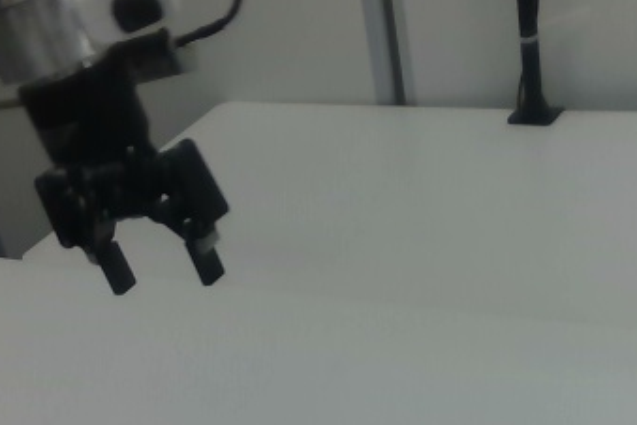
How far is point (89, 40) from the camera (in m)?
0.744
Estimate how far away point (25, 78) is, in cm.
74.5
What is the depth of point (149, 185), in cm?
79.6
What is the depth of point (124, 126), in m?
0.775
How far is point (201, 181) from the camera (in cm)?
78.5
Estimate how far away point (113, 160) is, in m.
0.795
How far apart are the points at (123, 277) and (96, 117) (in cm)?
14.8
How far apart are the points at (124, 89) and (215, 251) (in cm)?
12.6
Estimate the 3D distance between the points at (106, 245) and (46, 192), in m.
0.058
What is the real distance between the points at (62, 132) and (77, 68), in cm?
4.3
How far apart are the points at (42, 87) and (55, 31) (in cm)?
4.4
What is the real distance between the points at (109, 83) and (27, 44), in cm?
5.9
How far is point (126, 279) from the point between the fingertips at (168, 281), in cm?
4.3
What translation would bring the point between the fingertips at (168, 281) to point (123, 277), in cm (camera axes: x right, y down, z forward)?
-3.8, -0.5, 2.0
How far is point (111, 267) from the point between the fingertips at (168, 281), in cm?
4.7
